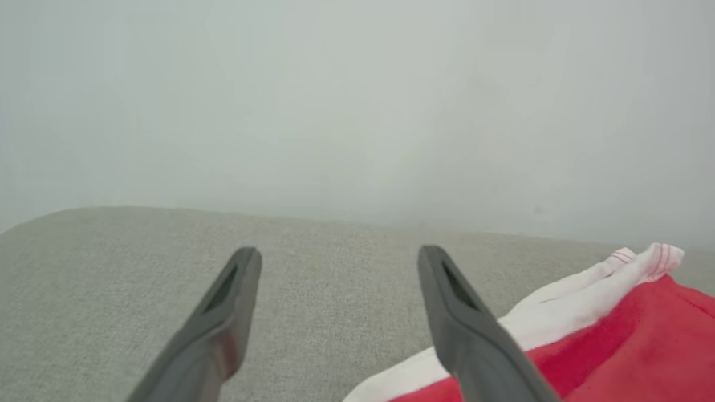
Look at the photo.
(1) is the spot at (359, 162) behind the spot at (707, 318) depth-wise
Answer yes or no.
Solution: Yes.
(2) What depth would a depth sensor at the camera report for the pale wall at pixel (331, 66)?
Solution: 54.7 cm.
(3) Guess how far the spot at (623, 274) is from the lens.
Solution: 27.8 cm.
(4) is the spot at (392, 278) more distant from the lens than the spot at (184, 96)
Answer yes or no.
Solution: No.
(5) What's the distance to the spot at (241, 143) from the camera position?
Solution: 60.1 cm.
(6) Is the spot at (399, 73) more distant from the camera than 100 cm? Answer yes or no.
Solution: No.
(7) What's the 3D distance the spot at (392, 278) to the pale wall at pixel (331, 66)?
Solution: 35.8 cm.
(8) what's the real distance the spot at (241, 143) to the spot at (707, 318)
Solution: 55.7 cm.
